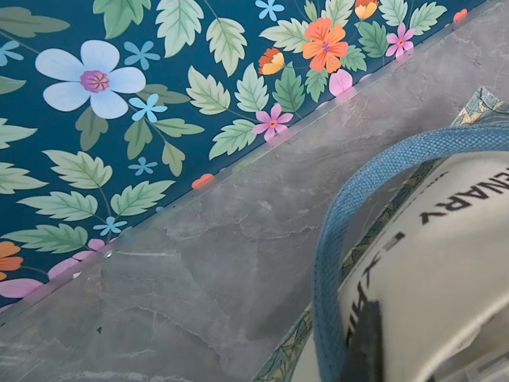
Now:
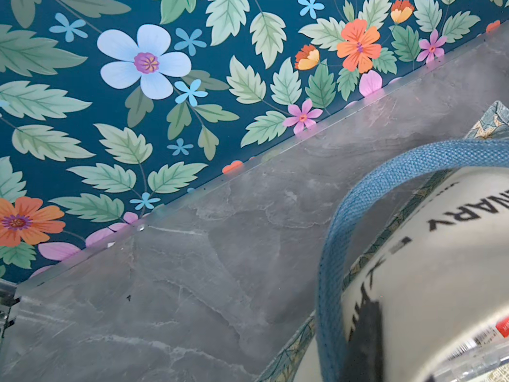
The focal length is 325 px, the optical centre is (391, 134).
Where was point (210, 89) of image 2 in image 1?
[169, 103]
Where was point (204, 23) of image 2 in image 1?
[155, 35]
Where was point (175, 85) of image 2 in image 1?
[130, 102]
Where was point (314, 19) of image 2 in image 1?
[275, 21]
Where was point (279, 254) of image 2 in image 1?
[256, 267]
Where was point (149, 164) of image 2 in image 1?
[110, 187]
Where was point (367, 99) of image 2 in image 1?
[339, 99]
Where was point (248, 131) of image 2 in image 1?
[216, 142]
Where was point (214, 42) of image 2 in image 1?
[168, 53]
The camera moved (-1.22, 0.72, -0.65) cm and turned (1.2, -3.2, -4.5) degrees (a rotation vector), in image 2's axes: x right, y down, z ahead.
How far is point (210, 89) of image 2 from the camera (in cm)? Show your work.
Match in image 1: (169, 103)
Lens distortion: small
With the camera's turn undone = (169, 103) rotated by (-1.2, 3.2, 4.5) degrees = (198, 95)
Shift in x = 198 - 210 = -12 px
Pixels from centre = 198 - 391 = -193 px
Depth = (focal length * move right - pixels from centre * move ahead) / shift = (325 * (-1.22) - (-193) * (-0.65)) / (-12) = (-396.5 - 125.45) / (-12) = -521.95 / (-12) = 43.5 cm
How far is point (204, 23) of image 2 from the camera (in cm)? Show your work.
Match in image 1: (155, 35)
Lens distortion: small, but non-square pixels can throw off triangulation
Depth ≈ 38.4 cm
